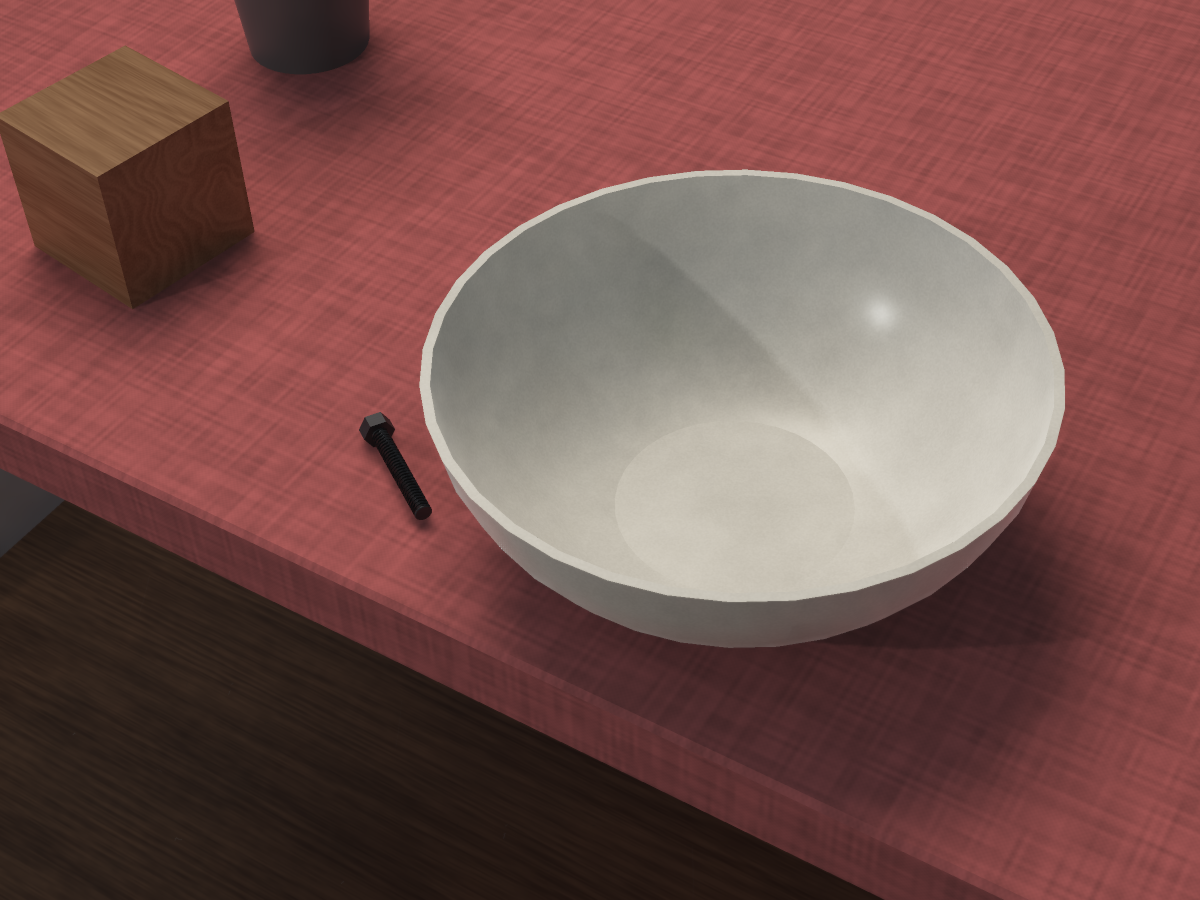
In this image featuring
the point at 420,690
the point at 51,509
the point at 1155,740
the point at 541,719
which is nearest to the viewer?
the point at 1155,740

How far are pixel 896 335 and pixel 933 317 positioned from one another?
0.014 meters

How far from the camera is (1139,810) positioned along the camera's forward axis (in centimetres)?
48.9

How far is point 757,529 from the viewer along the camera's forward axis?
561mm

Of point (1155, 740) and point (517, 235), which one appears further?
point (517, 235)

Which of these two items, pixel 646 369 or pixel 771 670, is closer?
pixel 771 670

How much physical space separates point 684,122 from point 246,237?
178 millimetres

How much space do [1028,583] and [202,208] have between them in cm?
31.8

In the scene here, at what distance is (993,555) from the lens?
1.824 feet

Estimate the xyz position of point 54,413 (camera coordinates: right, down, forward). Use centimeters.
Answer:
(-18.3, -1.2, 61.3)

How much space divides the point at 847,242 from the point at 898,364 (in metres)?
0.043

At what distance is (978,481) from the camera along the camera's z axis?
21.35 inches

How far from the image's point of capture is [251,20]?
743 mm

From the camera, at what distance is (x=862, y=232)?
0.588 m

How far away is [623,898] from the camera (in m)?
1.244

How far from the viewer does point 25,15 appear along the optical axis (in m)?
0.795

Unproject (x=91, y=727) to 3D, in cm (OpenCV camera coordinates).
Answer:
(-37.9, 20.7, 135.9)
